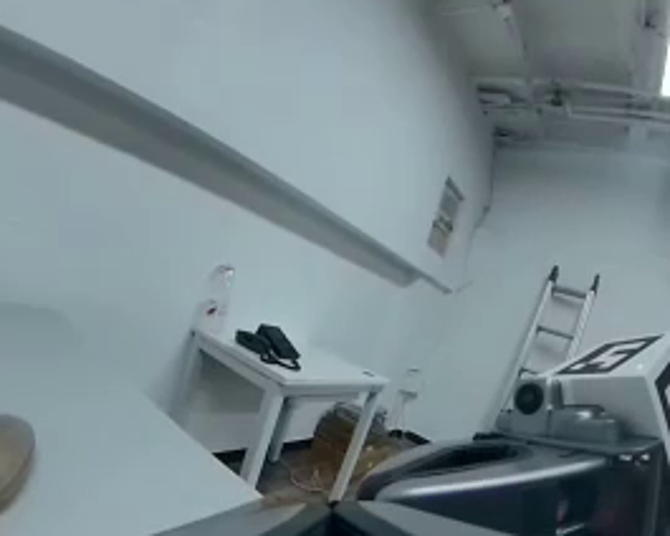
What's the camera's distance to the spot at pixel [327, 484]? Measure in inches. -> 78.8 inches
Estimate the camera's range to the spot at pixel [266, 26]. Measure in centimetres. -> 140.6 centimetres
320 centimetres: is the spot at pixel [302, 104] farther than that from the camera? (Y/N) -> N
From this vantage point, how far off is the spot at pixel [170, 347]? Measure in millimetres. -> 1524 millimetres
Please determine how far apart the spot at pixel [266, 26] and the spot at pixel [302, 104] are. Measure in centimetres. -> 35.6 centimetres
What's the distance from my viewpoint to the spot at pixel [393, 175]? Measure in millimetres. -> 2300 millimetres
